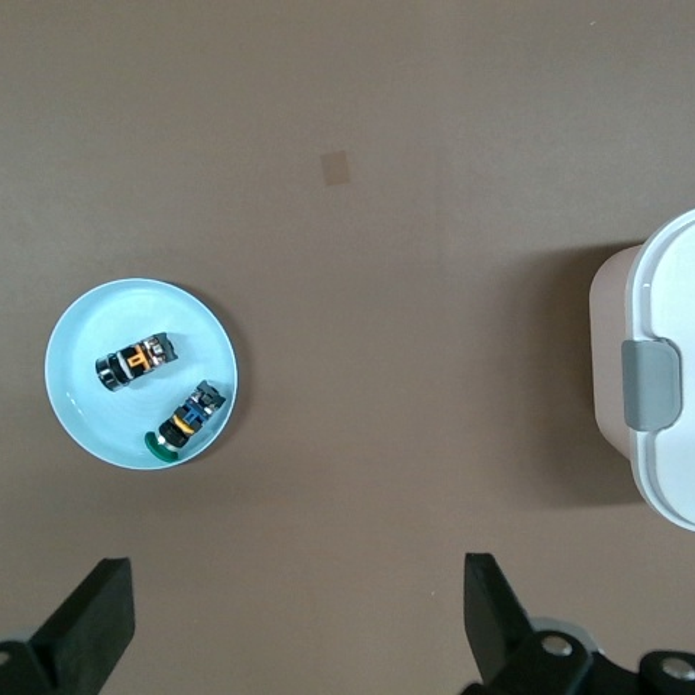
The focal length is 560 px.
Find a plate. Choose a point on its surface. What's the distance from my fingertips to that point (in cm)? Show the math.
Where the fingertips would meet: pixel (302, 566), depth ≈ 16.4 cm
Plate: pixel (122, 312), depth ≈ 54.6 cm
Ahead = object depth − fingertip depth = 54.6 − 16.4 = 38.2 cm
Right of the fingertips ≈ -20.0 cm
Down from the fingertips ≈ -10.3 cm
Distance = √(ahead² + right² + down²) = √(38.2² + (-20.0)² + (-10.3)²) = 44.3 cm
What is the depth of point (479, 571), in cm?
13.6
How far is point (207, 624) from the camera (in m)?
0.583
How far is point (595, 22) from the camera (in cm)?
50.9
